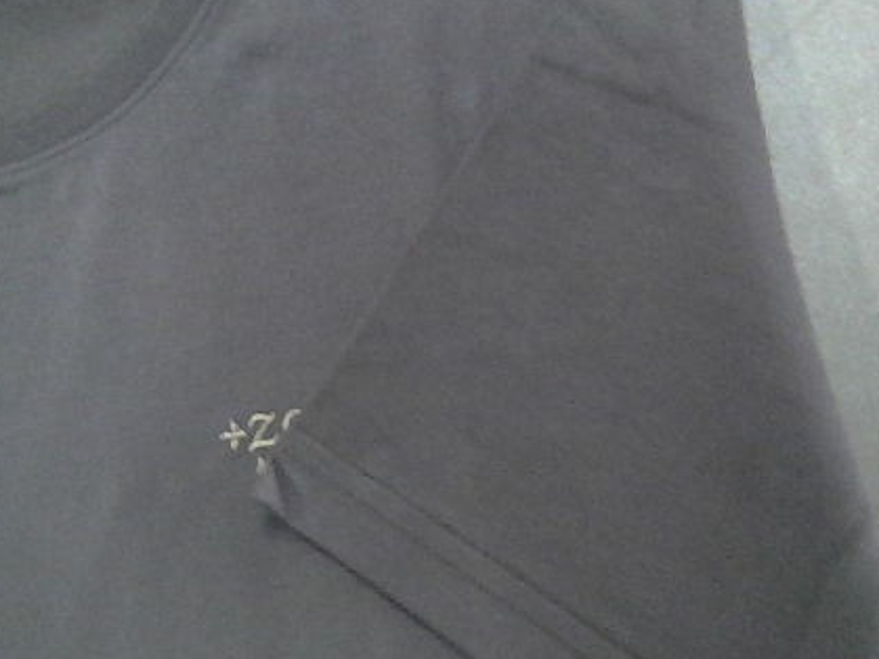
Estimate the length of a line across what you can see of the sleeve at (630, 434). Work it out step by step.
True size ≈ 14.8 cm
Endpoints: (290, 522), (827, 384)
Apparent size = √((827 − 290)² + (522 − 384)²) = 554 px
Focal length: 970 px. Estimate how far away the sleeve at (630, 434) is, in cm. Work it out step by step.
Depth = focal length × true size / apparent size = 970 × 14.8 / 554 = 25.9 cm
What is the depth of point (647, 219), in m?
0.264
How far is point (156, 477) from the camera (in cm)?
29.6
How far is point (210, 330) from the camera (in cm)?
30.0
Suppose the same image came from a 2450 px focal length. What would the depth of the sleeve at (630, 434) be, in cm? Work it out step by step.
Depth = focal length × true size / apparent size = 2450 × 14.8 / 554 = 65.5 cm
